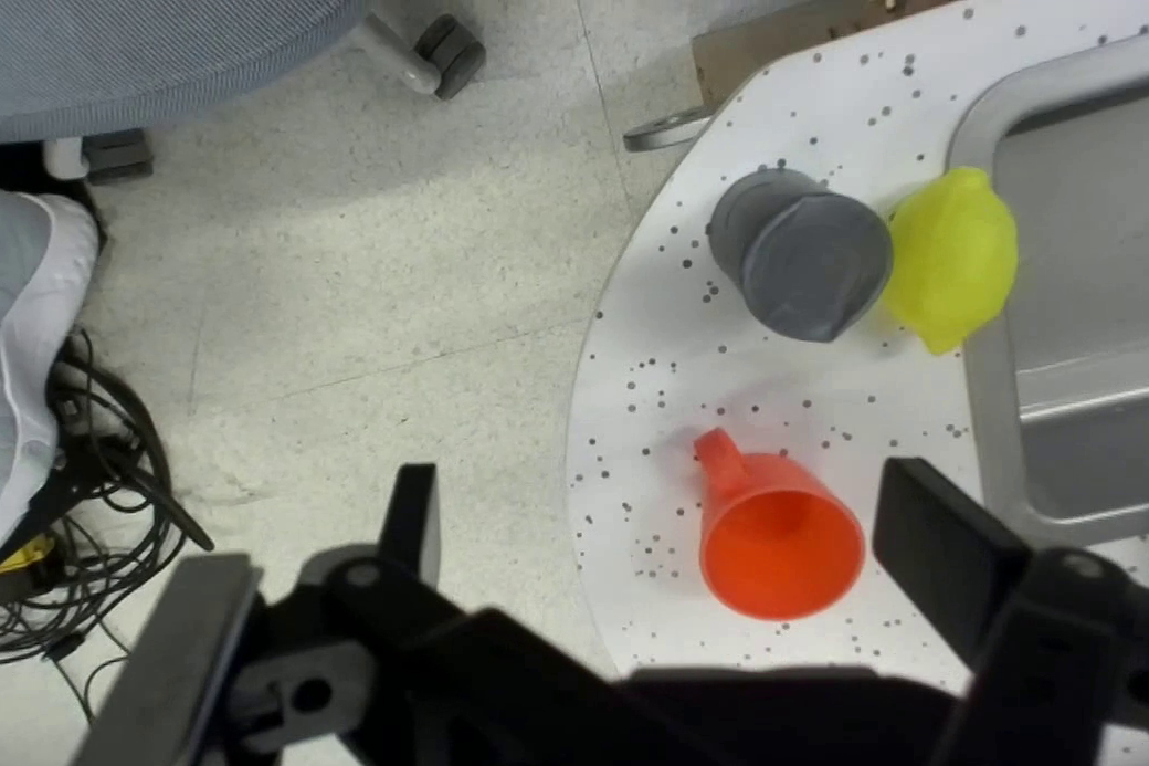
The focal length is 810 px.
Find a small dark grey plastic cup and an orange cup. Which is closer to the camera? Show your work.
Small dark grey plastic cup: at (802, 244), depth ≈ 22.5 cm
Orange cup: at (782, 534), depth ≈ 29.5 cm
Compare the depths: 22.5 < 29.5
Answer: small dark grey plastic cup
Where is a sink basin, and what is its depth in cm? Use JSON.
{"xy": [1096, 136], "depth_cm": 32.5}
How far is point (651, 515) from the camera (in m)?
0.342
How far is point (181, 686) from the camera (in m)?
0.090
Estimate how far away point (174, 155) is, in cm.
89.1
